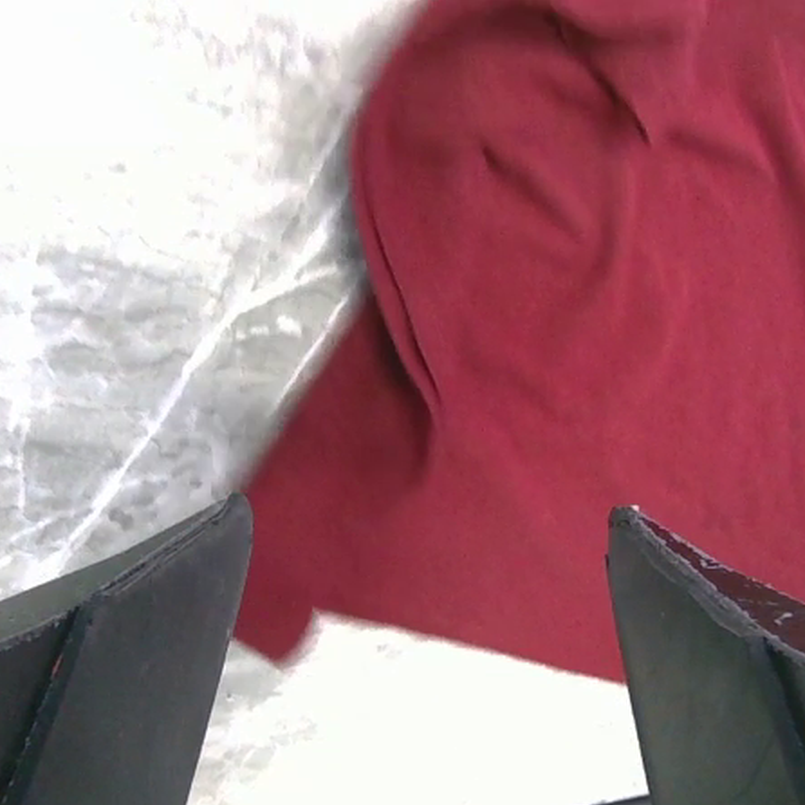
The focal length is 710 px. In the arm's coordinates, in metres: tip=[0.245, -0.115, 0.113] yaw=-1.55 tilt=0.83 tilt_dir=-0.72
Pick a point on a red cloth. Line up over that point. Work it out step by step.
Red cloth: pixel (683, 237)
Where the gripper would land: (250, 411)
Gap right in the picture ≈ 0.201 m
Gap up in the picture ≈ 0.052 m
Picture right, in the arm's axes = (cos(yaw), sin(yaw)) = (cos(-1.55), sin(-1.55)) = (0.021, -1.000)
Picture up, in the arm's axes = (-sin(yaw), cos(yaw)) = (1.000, 0.021)
Move = gap right * picture right + gap up * picture up = 0.201 * (0.021, -1.000) + 0.052 * (1.000, 0.021) = (0.056, -0.200) m
Goal = tip + move = (0.245, -0.115) + (0.056, -0.200) = (0.301, -0.315) m
Distance to move = sqrt(0.056^2 + (-0.200)^2) = 0.208 m
Already lined up (within 0.02 m)? 0.208 >= 0.02, so no
